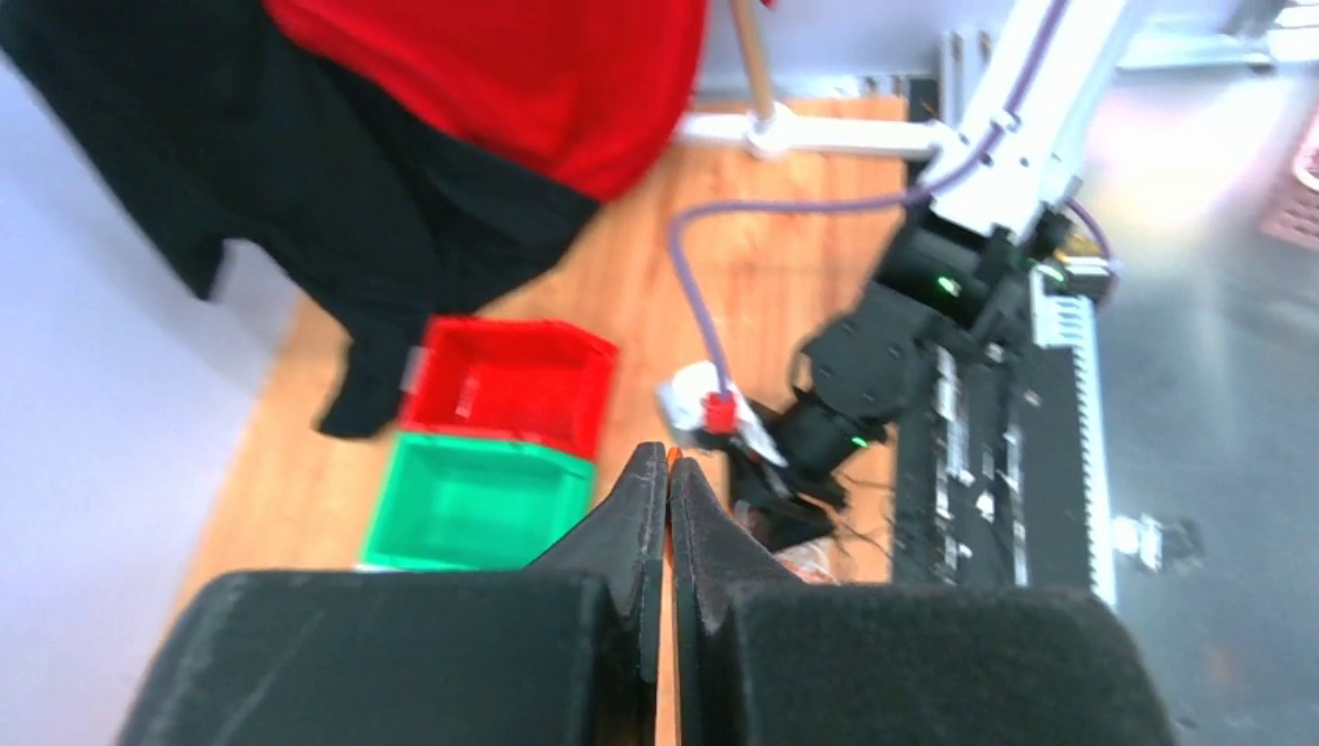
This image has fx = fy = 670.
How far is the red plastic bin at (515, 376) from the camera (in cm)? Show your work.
True size ≈ 18.4 cm
Edge pixels: (420, 366), (607, 396)
Apparent size = sqrt((607 - 420)^2 + (396 - 366)^2) = 189 px
Depth = focal length * true size / apparent size = 670 * 18.4 / 189 = 65.2 cm
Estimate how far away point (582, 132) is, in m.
0.752
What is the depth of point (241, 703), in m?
0.030
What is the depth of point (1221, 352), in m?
0.572
